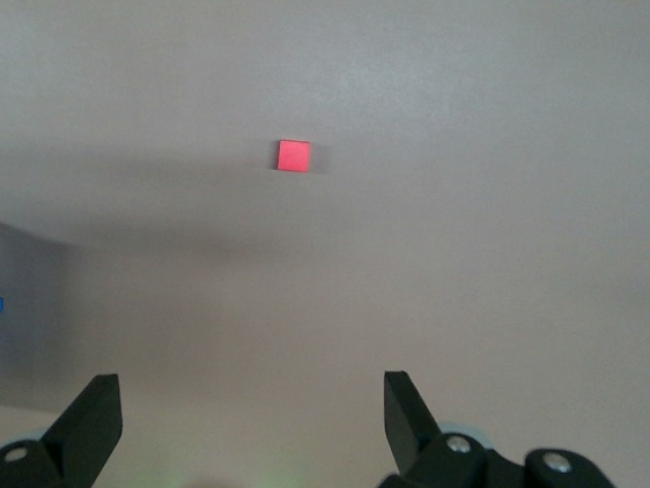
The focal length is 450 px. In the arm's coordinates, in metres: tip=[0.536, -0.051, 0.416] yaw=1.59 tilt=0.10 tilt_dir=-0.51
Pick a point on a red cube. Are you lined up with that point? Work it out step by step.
Red cube: at (294, 154)
Going straight down, the gripper lands at: (288, 196)
Gap right in the picture: about 0.009 m
Gap up in the picture: about 0.056 m
Picture right, in the arm's axes = (cos(yaw), sin(yaw)) = (cos(1.59), sin(1.59)) = (-0.019, 1.000)
Picture up, in the arm's axes = (-sin(yaw), cos(yaw)) = (-1.000, -0.019)
Move = gap right * picture right + gap up * picture up = 0.009 * (-0.019, 1.000) + 0.056 * (-1.000, -0.019) = (-0.056, 0.008) m
Target = tip + move = (0.536, -0.051) + (-0.056, 0.008) = (0.480, -0.043) m
Length of the move = sqrt((-0.056)^2 + 0.008^2) = 0.057 m
Lined up (within 0.02 m)? 0.057 >= 0.02, so no
